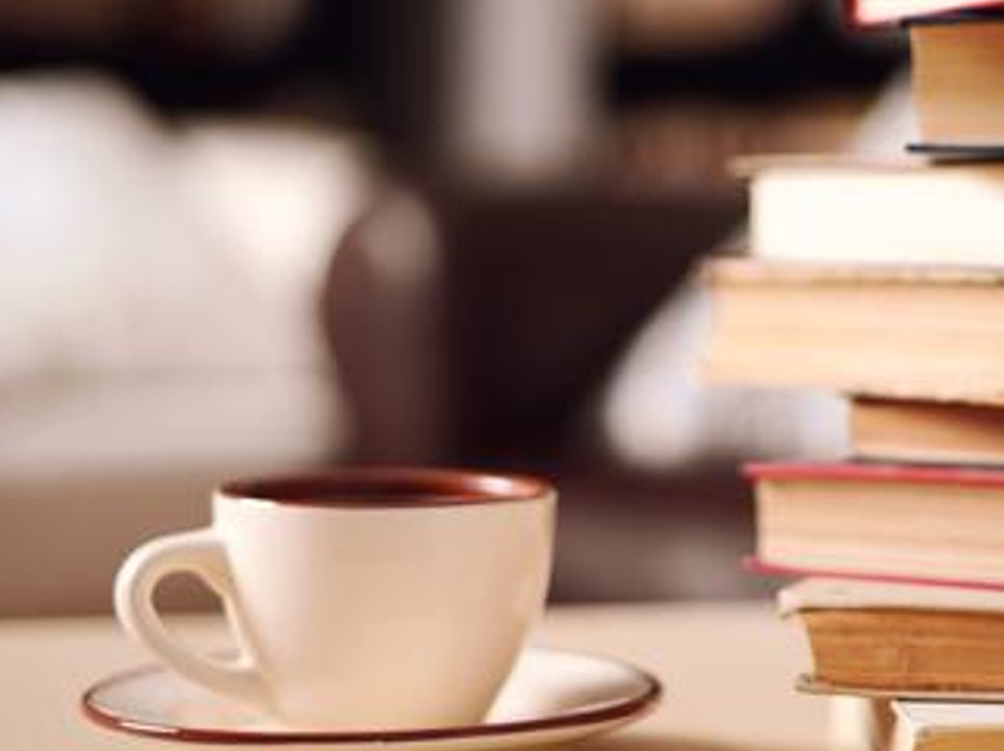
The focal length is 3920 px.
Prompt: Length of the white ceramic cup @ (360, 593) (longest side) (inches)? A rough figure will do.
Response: 4

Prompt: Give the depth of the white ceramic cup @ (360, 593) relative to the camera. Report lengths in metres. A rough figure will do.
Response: 0.97

